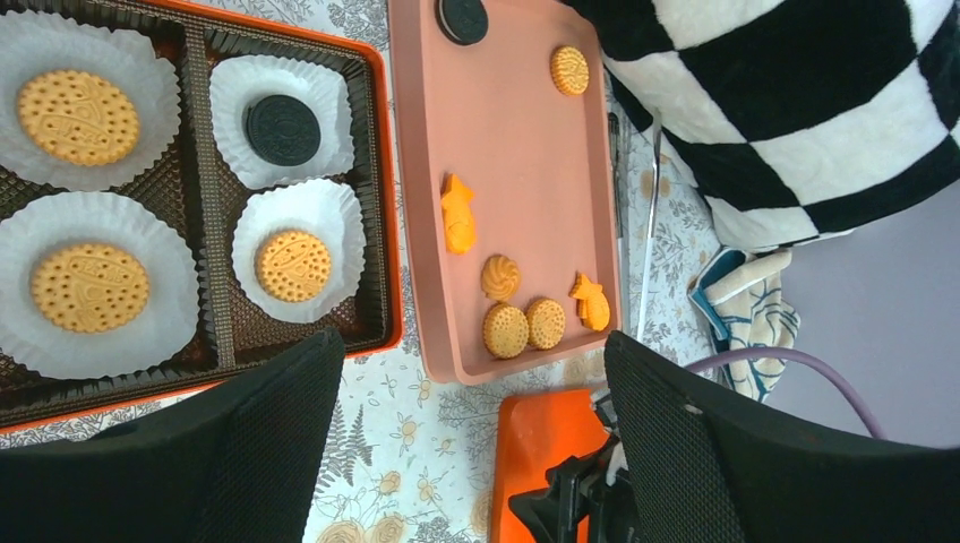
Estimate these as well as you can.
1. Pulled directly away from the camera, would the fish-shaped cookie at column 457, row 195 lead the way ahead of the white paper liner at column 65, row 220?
Yes.
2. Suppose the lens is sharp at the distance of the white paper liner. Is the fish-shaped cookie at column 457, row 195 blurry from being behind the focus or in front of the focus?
Behind the focus.
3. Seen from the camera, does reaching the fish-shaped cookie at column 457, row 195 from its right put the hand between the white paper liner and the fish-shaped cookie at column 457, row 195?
No.
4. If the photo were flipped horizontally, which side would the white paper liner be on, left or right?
Right.
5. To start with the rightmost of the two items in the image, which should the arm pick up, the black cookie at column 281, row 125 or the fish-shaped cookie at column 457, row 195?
The fish-shaped cookie.
